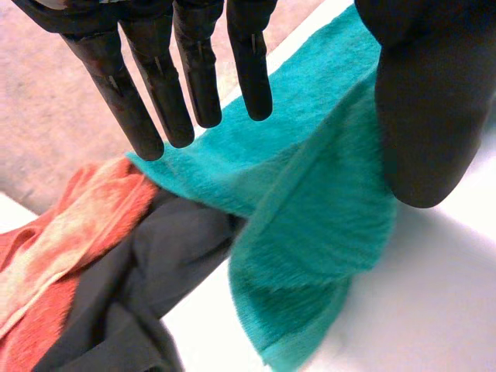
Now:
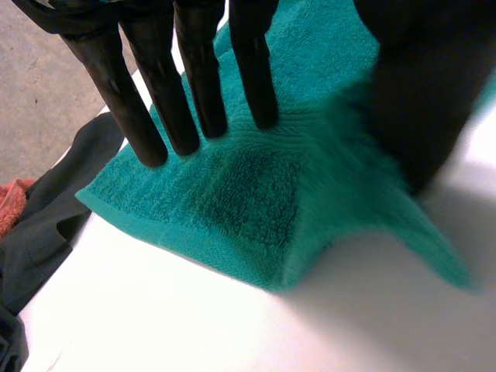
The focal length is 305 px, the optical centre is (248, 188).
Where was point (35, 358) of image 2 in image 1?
out of view
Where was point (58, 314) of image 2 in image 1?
[235, 340]
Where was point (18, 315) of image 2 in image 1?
[164, 320]
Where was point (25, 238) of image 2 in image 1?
[185, 224]
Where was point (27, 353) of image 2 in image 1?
out of view
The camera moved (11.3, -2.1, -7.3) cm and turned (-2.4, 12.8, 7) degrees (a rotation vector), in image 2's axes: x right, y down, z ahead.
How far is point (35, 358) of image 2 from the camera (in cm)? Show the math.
Same point in image 1: out of view, so can't triangulate
Depth ≈ 22.1 cm
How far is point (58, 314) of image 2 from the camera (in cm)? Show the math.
Same point in image 1: (235, 340)
Lens distortion: small
With the camera's turn undone = (235, 340) rotated by (2.4, -12.8, -7) degrees = (184, 333)
Parallax in x = 184 - 58 = 126 px
Pixels from centre = 184 - 248 = -64 px
Depth = (focal length * move right - pixels from centre * move ahead) / parallax = (305 * 11.3 - (-64) * (-7.3)) / 126 = (3446.5 - 467.2) / 126 = 2979.3 / 126 = 23.6 cm
